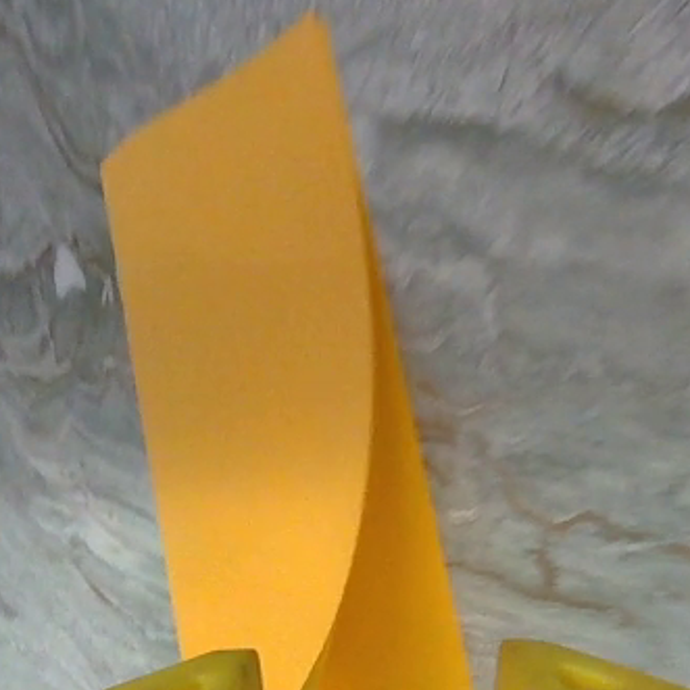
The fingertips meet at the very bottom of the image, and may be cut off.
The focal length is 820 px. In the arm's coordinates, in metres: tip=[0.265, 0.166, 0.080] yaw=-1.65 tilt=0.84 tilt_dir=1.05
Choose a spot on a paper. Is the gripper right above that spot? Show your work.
Paper: pixel (282, 449)
Spot straight below the gripper: (651, 544)
Error right in the picture ~ -0.097 m
Error up in the picture ~ 0.004 m
Picture right, in the arm's axes = (cos(yaw), sin(yaw)) = (cos(-1.65), sin(-1.65)) = (-0.079, -0.997)
Picture up, in the arm's axes = (-sin(yaw), cos(yaw)) = (0.997, -0.079)
Move = error right * picture right + error up * picture up = -0.097 * (-0.079, -0.997) + 0.004 * (0.997, -0.079) = (0.012, 0.096) m
Target = tip + move = (0.265, 0.166) + (0.012, 0.096) = (0.277, 0.262) m
Length of the move = sqrt(0.012**2 + 0.096**2) = 0.097 m
Lined up (within 0.02 m)? 0.097 >= 0.02, so no
